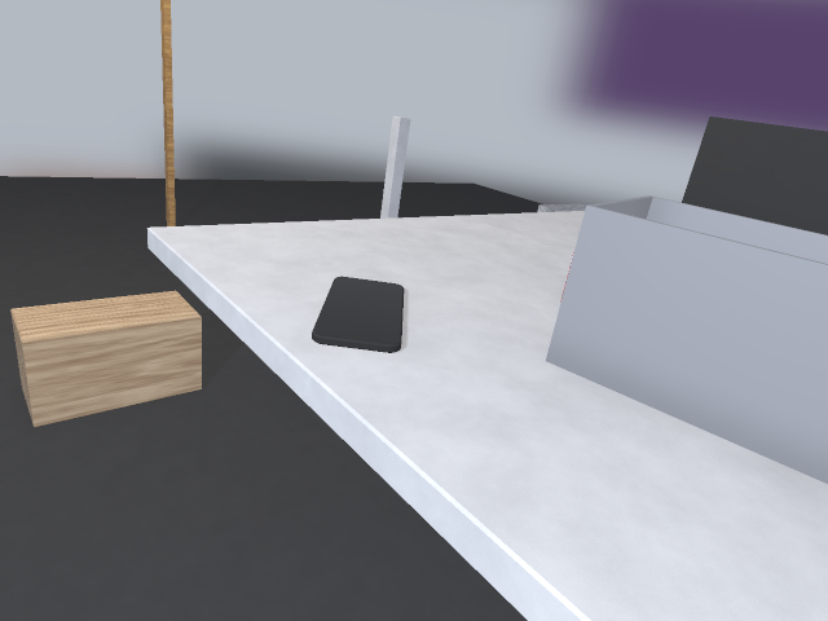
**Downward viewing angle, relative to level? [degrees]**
22

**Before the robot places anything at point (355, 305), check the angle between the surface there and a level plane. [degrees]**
0

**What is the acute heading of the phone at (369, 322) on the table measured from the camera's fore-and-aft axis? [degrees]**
3

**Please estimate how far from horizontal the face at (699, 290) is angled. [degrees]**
90

